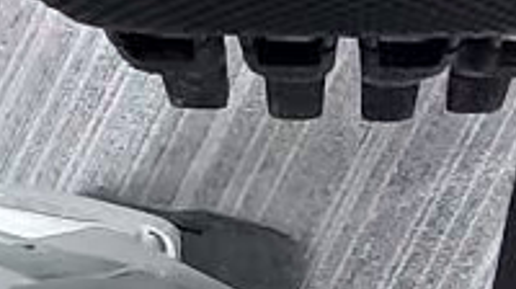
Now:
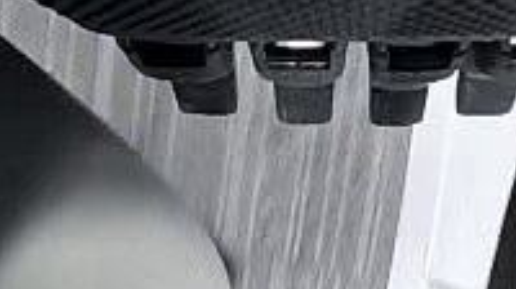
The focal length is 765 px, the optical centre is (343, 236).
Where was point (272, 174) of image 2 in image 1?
[379, 216]
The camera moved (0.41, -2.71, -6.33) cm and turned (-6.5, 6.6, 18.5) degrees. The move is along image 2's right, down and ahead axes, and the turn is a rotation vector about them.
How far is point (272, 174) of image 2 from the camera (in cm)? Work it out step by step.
In image 1: (379, 216)
Lens distortion: small
Without the rotation = (379, 216) rotated by (6.5, -6.6, -18.5) degrees = (270, 133)
Parallax in y = 133 - 174 = -41 px
Pixels from centre = 133 - 236 = -103 px
Depth = (focal length * move down - pixels from centre * move ahead) / parallax = (765 * (-2.71) - (-103) * (-6.33)) / (-41) = (-2073.15 - 651.99) / (-41) = -2725.14 / (-41) = 66.5 cm
